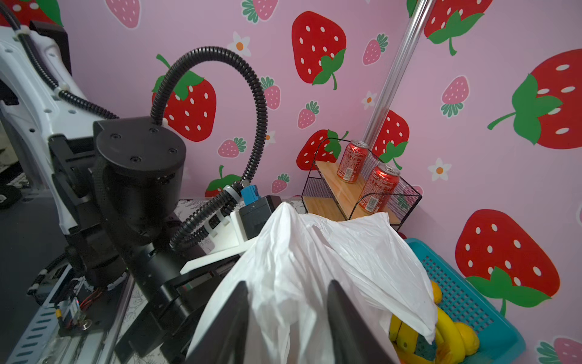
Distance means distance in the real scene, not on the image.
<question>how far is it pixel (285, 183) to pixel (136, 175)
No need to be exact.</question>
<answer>Roughly 27 in</answer>
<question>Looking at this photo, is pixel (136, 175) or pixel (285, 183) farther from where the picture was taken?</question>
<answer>Pixel (285, 183)</answer>
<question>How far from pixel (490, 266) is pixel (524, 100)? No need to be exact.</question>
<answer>Roughly 14 in</answer>
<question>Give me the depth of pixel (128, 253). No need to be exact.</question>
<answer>Roughly 7 in</answer>
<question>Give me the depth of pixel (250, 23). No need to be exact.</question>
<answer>Roughly 21 in</answer>
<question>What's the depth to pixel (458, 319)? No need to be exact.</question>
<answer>Roughly 19 in</answer>
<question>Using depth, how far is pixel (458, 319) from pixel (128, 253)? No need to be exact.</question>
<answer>Roughly 27 in</answer>
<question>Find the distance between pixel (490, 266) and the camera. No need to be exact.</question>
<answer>Roughly 18 in</answer>
